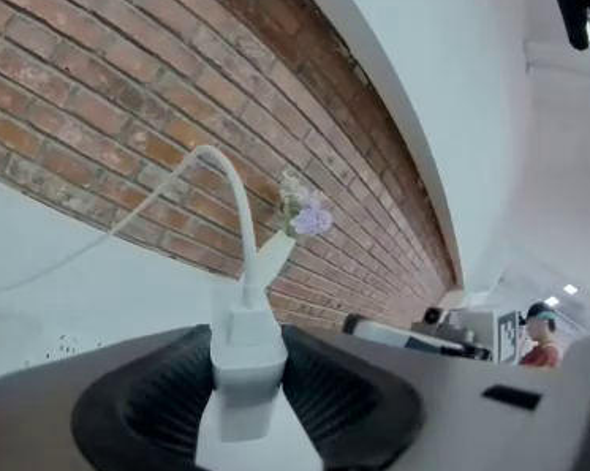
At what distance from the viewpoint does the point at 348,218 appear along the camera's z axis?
2.834ft

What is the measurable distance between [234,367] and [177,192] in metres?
0.474

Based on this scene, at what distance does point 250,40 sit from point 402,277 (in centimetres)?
145.5

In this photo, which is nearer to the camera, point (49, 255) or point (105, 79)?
point (49, 255)

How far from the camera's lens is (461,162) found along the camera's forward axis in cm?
89.7

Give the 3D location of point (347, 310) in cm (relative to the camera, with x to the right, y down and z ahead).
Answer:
(27.1, 38.5, 122.8)

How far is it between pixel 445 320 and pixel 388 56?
0.532m

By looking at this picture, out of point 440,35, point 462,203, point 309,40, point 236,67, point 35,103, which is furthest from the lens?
point 462,203

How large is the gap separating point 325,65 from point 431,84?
31.8 cm

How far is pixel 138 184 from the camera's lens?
41.7 cm

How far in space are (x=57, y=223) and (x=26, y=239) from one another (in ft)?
0.294

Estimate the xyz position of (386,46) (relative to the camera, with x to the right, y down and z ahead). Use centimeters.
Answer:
(22.4, -40.9, 43.5)

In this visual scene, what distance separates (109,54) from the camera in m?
0.271

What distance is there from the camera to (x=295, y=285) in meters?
0.872

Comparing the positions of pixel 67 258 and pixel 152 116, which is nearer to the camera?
pixel 67 258

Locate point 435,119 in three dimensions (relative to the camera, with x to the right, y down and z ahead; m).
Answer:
(0.448, -0.342, 0.657)

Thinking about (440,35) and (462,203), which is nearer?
(440,35)

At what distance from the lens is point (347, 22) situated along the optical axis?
1.347ft

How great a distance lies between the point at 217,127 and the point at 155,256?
1.093 feet

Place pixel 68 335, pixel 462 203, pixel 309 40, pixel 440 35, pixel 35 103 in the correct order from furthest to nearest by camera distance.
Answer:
pixel 462 203 → pixel 440 35 → pixel 309 40 → pixel 35 103 → pixel 68 335

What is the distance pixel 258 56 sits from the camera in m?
0.429

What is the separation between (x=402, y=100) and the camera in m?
0.572

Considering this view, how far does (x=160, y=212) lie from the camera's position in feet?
1.551
